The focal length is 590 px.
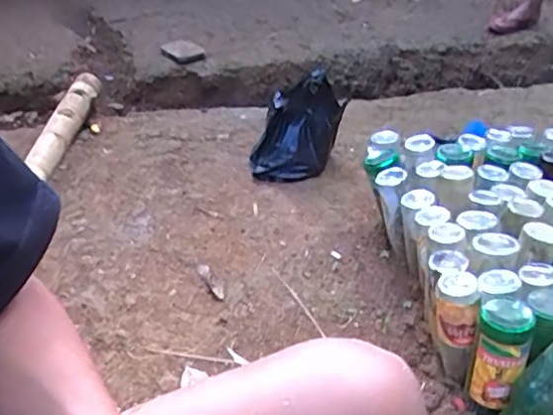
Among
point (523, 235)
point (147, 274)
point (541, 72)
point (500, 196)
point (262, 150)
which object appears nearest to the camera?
point (523, 235)

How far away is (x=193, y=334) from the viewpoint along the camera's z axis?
42.37 inches

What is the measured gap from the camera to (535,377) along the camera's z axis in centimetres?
75.9

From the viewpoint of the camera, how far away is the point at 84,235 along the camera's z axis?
1318mm

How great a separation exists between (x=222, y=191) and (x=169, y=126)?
423 mm

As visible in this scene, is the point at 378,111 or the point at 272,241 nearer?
the point at 272,241

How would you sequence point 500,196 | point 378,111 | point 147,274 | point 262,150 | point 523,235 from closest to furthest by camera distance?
point 523,235 < point 500,196 < point 147,274 < point 262,150 < point 378,111

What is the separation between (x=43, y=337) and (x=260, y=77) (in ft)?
7.110

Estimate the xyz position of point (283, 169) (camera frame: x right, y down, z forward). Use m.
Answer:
(0.018, -0.097, 1.503)

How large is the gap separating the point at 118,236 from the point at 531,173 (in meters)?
0.858

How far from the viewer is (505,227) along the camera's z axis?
94.7 cm

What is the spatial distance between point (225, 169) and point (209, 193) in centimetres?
13.5

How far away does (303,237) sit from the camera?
1.295 m

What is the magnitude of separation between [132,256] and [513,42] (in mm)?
1989

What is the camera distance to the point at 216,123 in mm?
1869

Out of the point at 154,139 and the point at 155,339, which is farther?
the point at 154,139

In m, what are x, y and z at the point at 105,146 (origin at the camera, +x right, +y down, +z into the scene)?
(-0.494, -0.177, 1.712)

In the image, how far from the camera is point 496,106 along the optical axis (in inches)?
70.45

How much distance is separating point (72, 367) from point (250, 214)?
1048 millimetres

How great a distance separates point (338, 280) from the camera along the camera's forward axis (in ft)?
3.764

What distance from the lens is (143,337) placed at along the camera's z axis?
106.3 cm

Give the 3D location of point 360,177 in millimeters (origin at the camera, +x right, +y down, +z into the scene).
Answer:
(218, -78, 1527)
